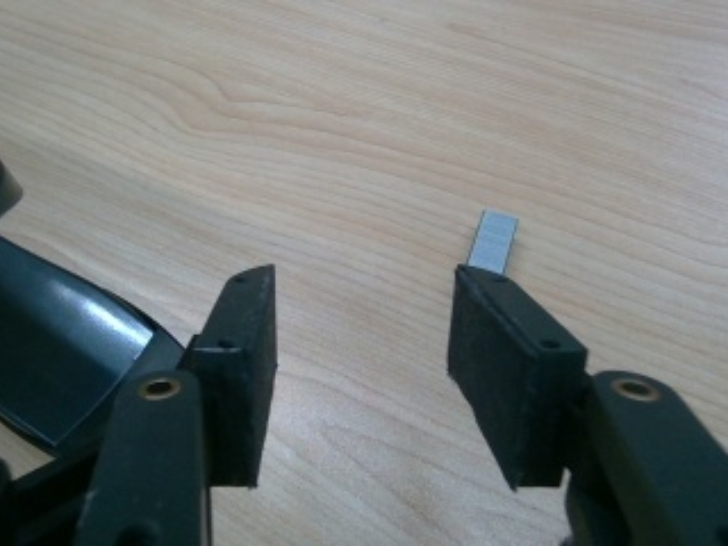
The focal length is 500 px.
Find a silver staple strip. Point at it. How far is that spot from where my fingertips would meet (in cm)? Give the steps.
Where the fingertips would meet: pixel (361, 301), depth ≈ 11.2 cm
Silver staple strip: pixel (487, 255), depth ≈ 17.1 cm
Forward = object depth − fingertip depth = 17.1 − 11.2 = 5.9 cm
Right of the fingertips ≈ 4.8 cm
Down from the fingertips ≈ -1.2 cm
Distance = √(forward² + right² + down²) = √(5.9² + 4.8² + (-1.2)²) = 7.7 cm
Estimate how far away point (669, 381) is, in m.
0.152
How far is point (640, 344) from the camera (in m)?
0.159
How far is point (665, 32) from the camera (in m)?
0.255
